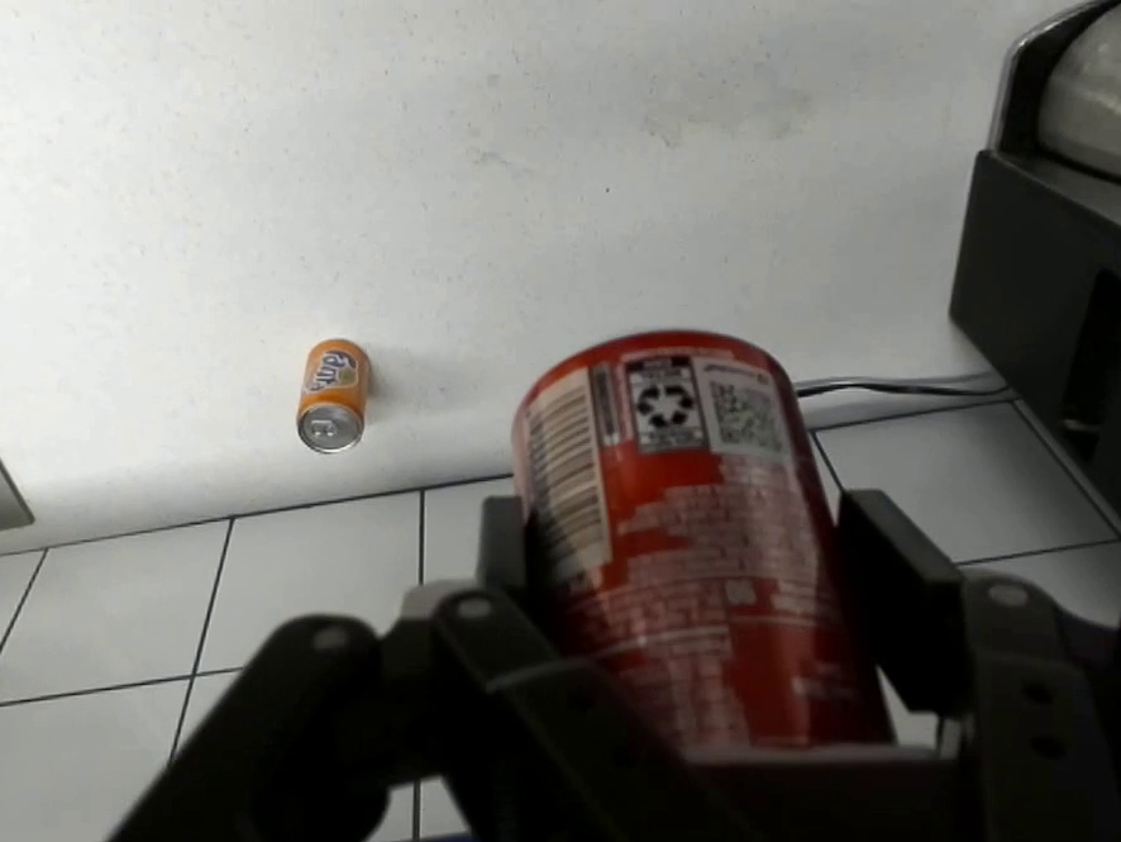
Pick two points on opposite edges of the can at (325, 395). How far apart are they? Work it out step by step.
Actual size ≈ 5.5 cm
Opposite edges: (301, 392), (366, 400)
Apparent size = √((366 − 301)² + (400 − 392)²) = 65 px
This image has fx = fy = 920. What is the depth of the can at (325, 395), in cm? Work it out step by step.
Distance = focal length × actual size / apparent size = 920 × 5.5 / 65 = 77.8 cm
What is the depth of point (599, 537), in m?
0.145
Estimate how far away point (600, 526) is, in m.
0.146
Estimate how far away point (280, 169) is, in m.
0.743
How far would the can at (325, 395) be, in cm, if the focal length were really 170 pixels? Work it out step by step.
Distance = focal length × actual size / apparent size = 170 × 5.5 / 65 = 14.4 cm
